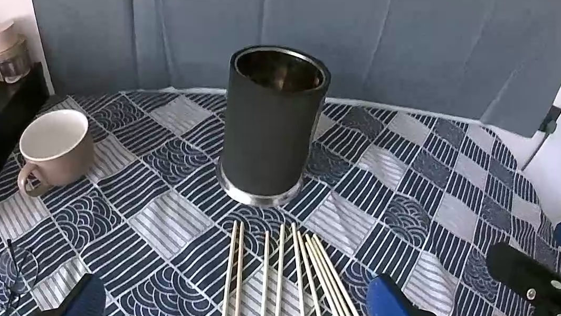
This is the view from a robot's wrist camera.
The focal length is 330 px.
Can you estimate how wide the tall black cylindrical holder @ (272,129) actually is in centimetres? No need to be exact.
10 cm
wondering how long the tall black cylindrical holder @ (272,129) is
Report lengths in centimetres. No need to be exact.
20 cm
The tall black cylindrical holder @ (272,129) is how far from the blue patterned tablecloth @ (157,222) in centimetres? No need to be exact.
17 cm
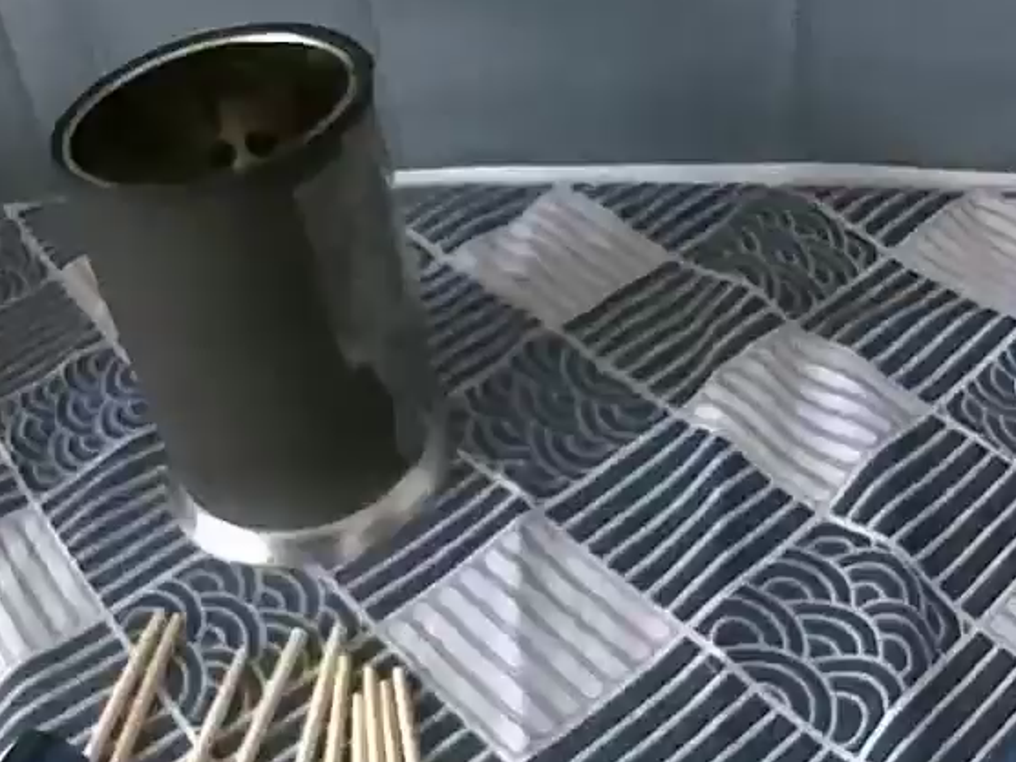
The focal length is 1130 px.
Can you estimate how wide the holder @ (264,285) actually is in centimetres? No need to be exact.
10 cm
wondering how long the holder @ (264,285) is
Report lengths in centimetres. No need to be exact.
20 cm
